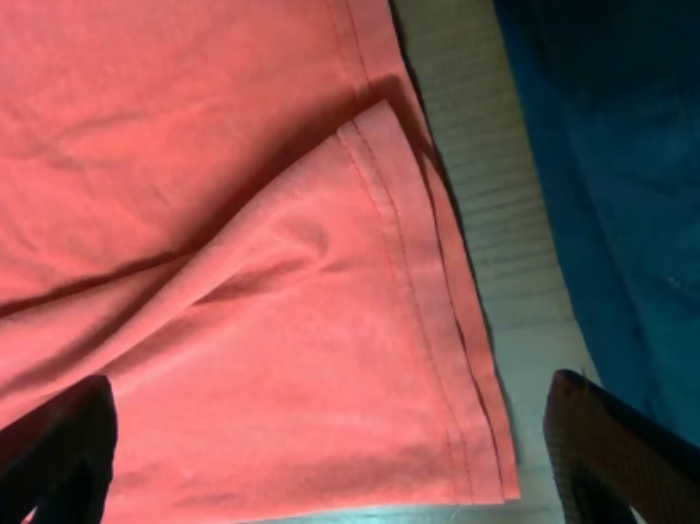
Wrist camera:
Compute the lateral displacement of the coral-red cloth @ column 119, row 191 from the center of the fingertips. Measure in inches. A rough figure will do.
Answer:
left: 3 in
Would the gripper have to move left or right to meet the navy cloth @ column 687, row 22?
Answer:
right
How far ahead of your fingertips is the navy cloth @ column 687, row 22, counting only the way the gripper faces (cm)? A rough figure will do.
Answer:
8 cm
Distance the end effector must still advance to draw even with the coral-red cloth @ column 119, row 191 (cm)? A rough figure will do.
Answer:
12 cm
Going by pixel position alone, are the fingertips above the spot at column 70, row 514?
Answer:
yes
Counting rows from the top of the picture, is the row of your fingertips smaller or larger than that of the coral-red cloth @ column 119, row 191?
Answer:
larger
